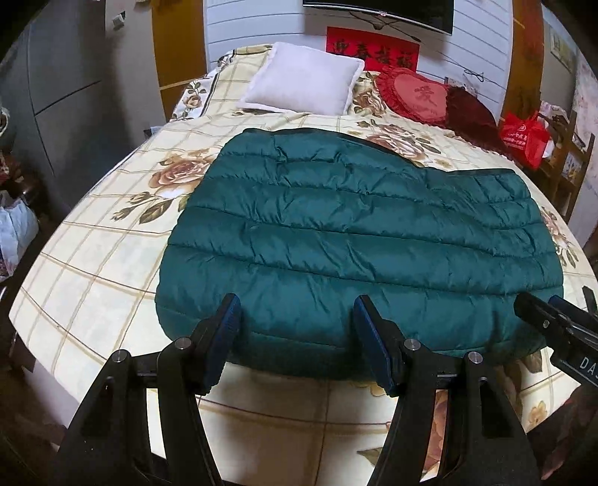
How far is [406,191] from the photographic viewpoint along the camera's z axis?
191 mm

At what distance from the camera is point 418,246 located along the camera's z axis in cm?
15.5

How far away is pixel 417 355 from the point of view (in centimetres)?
6.2

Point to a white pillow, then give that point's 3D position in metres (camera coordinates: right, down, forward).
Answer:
(303,86), at (0.027, -0.571, 0.692)

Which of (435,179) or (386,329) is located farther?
(435,179)

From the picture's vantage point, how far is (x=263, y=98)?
709 millimetres

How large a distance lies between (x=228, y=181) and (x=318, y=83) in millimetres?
731

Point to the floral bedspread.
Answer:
[93, 262]

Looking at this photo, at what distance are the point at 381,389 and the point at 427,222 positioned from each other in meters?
0.147

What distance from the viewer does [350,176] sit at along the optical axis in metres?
0.200

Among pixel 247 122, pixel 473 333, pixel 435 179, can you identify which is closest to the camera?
pixel 473 333

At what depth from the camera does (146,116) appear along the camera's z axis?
115.1 cm

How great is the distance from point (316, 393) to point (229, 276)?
0.391ft

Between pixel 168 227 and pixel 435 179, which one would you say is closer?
pixel 435 179

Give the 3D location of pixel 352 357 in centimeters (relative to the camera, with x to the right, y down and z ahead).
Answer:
(3.7, 7.3, 13.3)

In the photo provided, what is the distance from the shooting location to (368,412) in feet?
0.479

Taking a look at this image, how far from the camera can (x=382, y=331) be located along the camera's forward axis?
80 millimetres

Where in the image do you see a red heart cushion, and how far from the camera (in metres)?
[415, 94], 0.848 metres

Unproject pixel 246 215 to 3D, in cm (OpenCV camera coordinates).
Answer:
(-4.0, -2.4, 18.5)

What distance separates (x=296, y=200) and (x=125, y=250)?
27.2 centimetres
